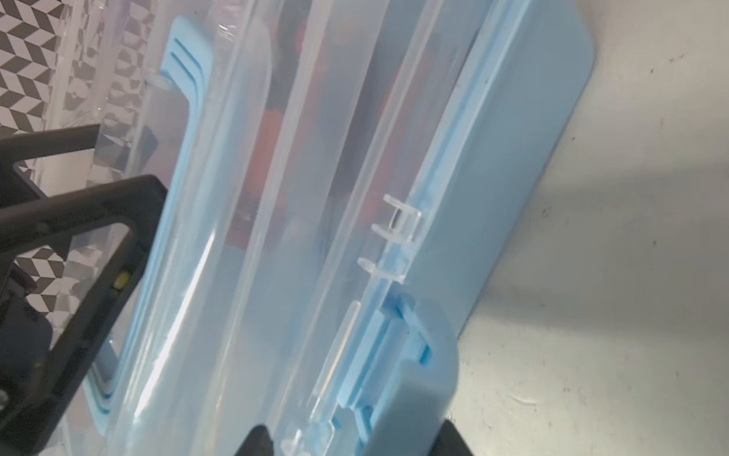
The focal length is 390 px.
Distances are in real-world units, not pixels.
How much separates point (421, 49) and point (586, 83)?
0.300 feet

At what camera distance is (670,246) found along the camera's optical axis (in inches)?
5.54

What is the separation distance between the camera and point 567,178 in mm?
161

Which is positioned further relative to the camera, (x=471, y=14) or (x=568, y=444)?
(x=568, y=444)

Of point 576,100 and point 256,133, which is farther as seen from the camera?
point 576,100

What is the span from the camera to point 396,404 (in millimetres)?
80

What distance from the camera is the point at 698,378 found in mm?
133

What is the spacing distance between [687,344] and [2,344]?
20.3 centimetres

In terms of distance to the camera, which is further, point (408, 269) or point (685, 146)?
point (685, 146)

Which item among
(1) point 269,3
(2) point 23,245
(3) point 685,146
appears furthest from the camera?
(3) point 685,146

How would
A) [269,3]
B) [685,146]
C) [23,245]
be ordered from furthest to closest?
[685,146] > [23,245] > [269,3]

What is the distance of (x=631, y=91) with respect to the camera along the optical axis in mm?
152

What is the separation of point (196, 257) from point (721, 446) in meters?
0.152

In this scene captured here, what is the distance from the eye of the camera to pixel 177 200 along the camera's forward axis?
91 mm

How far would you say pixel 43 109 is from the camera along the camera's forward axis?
567 millimetres

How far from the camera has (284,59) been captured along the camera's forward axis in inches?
3.31

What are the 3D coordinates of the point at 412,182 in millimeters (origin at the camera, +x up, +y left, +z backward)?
(12, -13, -112)

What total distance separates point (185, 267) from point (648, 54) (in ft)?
0.544

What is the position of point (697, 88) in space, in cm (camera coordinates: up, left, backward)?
(4.2, -10.4, -14.2)

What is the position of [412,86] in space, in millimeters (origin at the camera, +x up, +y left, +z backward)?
(34, -11, -103)

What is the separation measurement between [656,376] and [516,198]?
2.61 inches

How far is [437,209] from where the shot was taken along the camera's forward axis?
0.109m

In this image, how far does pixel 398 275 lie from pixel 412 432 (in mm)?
39
